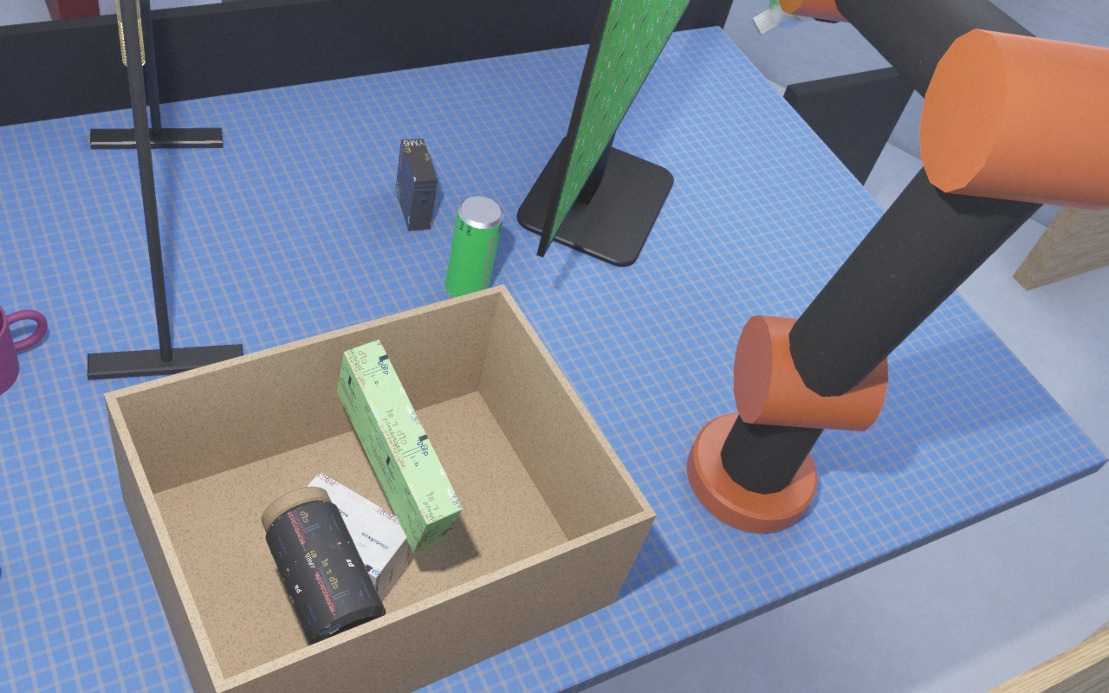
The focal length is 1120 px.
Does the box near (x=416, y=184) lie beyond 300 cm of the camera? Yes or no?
no
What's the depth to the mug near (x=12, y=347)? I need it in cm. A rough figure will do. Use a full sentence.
From where the picture was taken, the mug near (x=12, y=347) is about 115 cm away.
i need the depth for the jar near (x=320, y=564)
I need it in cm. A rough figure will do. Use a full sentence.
Seen from the camera, the jar near (x=320, y=564) lies at a depth of 94 cm.
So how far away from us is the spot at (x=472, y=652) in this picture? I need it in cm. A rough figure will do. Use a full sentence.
Seen from the camera, the spot at (x=472, y=652) lies at a depth of 103 cm.
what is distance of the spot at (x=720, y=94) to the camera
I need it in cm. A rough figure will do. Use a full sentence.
The z-distance from the camera to the spot at (x=720, y=94) is 175 cm.
